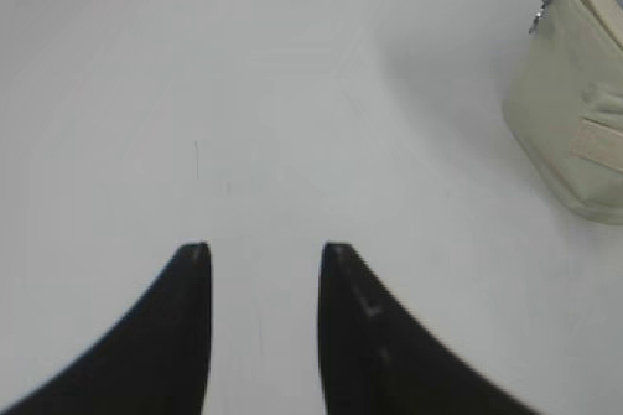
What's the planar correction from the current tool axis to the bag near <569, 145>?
21.2 cm to the right, then 9.2 cm down
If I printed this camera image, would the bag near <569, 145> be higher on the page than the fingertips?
yes
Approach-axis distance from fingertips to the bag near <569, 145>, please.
28.7 cm
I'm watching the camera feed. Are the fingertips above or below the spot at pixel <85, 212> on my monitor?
below
